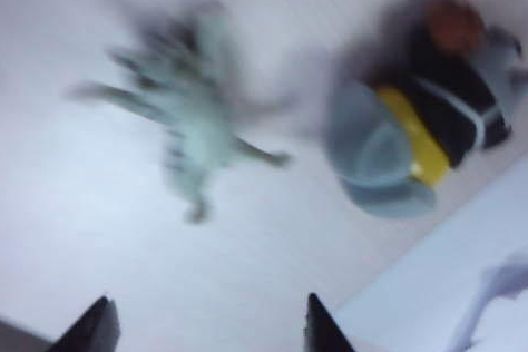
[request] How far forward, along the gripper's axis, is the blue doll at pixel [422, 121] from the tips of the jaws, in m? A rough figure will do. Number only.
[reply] 0.05
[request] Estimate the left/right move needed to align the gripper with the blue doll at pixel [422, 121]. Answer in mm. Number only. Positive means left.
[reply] -50
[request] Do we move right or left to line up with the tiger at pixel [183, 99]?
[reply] left
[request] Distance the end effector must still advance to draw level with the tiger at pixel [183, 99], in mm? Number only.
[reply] 48
